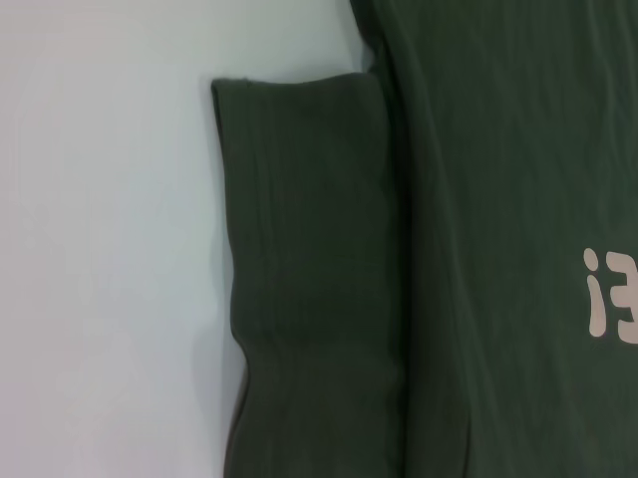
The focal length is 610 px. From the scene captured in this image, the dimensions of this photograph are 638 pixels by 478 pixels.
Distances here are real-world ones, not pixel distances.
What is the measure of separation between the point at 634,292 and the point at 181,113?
0.938 feet

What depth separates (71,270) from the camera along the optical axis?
0.195 metres

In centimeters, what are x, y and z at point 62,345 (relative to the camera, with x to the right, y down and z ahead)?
(-7.7, 3.2, 18.9)

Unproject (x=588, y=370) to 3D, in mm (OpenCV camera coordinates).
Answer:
(145, 67, 321)

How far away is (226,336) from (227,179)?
5.9cm

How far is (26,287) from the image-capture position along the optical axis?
0.614 feet

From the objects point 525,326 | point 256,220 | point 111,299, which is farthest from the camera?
point 525,326

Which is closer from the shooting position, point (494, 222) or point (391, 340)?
point (391, 340)

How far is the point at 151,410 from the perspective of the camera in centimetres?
19.9

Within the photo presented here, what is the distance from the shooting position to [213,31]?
245mm

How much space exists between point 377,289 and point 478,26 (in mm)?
174

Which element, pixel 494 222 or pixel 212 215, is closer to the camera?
pixel 212 215

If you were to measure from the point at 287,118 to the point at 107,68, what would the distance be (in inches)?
2.83

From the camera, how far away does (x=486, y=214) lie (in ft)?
1.003

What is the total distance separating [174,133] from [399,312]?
119 millimetres

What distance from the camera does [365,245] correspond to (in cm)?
26.0

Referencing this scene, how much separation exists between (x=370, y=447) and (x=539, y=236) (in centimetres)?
15.5

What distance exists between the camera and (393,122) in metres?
0.278

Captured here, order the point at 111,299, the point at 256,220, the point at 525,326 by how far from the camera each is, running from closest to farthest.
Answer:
1. the point at 111,299
2. the point at 256,220
3. the point at 525,326

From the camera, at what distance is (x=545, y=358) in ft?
1.002

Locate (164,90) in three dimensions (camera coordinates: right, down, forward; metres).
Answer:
(-0.055, -0.057, 0.227)

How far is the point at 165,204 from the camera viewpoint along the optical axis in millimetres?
218
